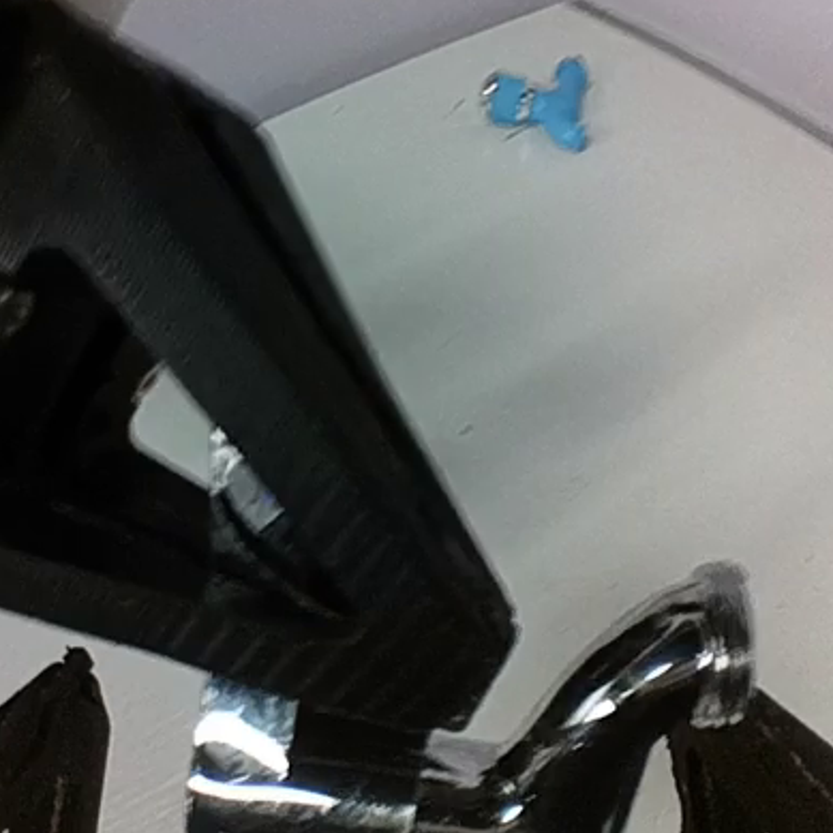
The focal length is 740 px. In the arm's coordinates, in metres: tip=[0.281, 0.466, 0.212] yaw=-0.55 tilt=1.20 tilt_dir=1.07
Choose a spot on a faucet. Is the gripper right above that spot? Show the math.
Faucet: at (290, 776)
Spot straight below the gripper: (397, 706)
Error right in the picture ≈ -0.011 m
Error up in the picture ≈ -0.013 m
Picture right, in the arm's axes = (cos(yaw), sin(yaw)) = (cos(-0.55), sin(-0.55)) = (0.853, -0.523)
Picture up, in the arm's axes = (-sin(yaw), cos(yaw)) = (0.523, 0.853)
Move = error right · picture right + error up · picture up = -0.011 · (0.853, -0.523) + (-0.013) · (0.523, 0.853) = (-0.016, -0.005) m
Goal = tip + move = (0.281, 0.466) + (-0.016, -0.005) = (0.265, 0.461) m
Length of the move = √((-0.016)² + (-0.005)²) = 0.017 m
Lined up (within 0.02 m)? 0.017 < 0.02, so yes
